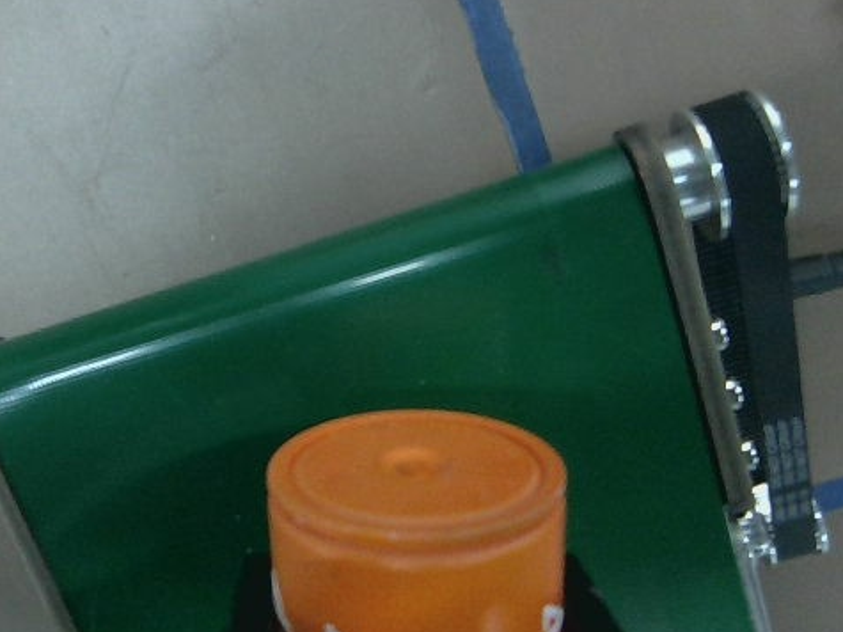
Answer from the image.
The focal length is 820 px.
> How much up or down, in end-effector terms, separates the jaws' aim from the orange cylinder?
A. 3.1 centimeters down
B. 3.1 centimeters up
B.
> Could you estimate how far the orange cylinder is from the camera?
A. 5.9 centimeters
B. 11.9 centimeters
B.
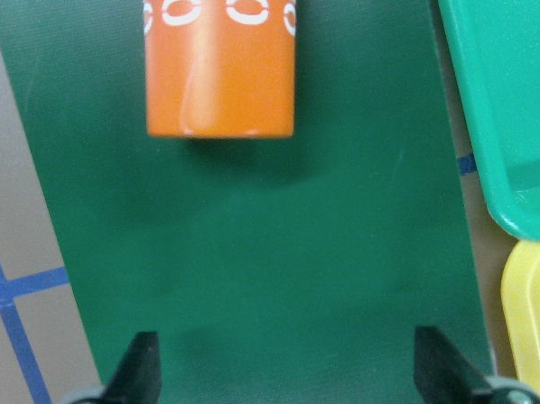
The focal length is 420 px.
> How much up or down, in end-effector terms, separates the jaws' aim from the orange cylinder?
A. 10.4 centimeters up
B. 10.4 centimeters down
A.
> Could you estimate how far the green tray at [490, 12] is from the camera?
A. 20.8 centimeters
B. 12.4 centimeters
A.
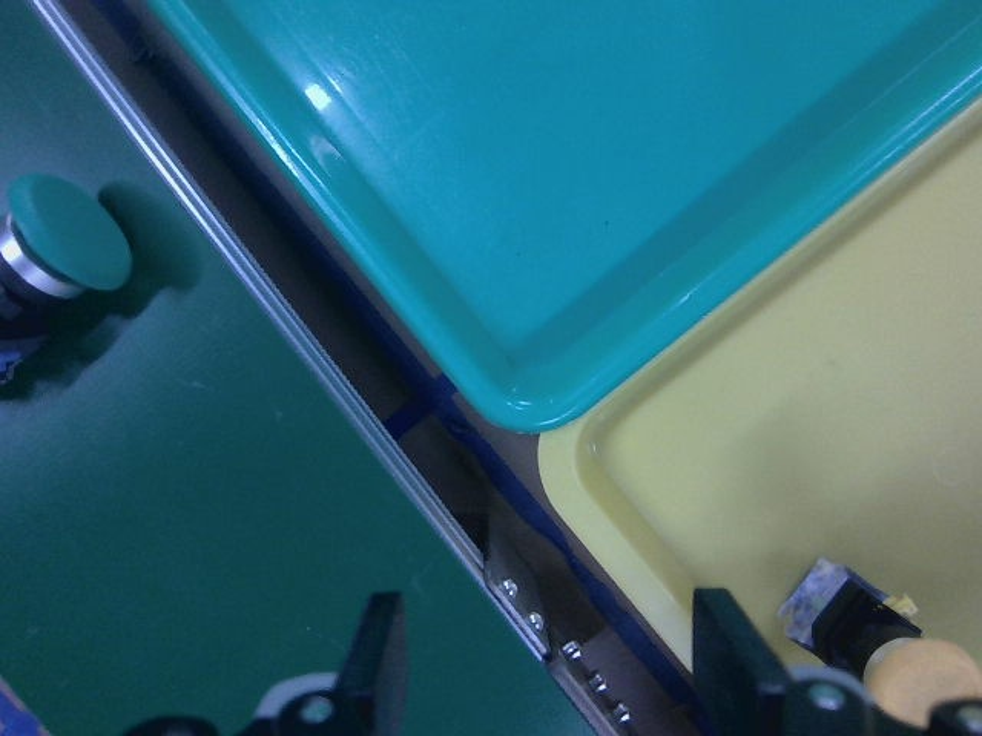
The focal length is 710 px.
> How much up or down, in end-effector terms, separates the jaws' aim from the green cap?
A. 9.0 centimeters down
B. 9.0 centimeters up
B.
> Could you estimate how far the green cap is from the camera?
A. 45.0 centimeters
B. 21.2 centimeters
B.
